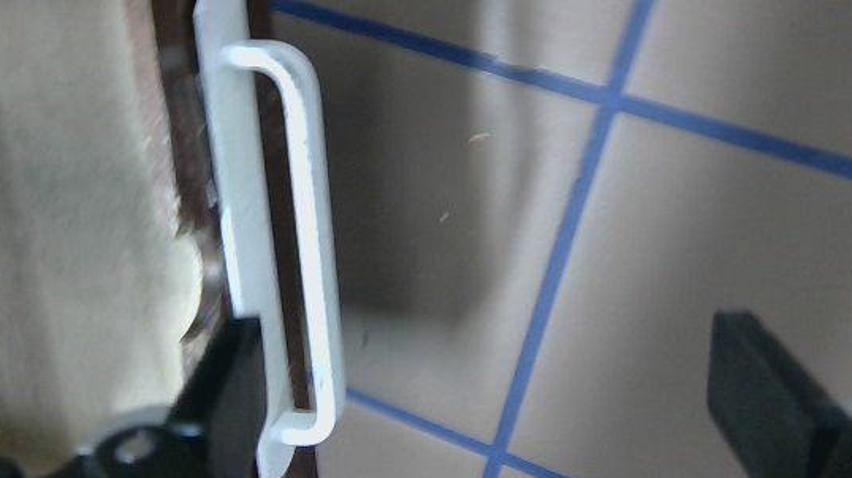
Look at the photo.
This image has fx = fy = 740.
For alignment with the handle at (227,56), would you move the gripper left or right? left
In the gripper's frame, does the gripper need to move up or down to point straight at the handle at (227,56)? up
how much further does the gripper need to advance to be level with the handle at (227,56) about 108 mm
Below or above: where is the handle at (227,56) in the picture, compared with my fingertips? above
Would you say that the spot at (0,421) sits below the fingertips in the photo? yes
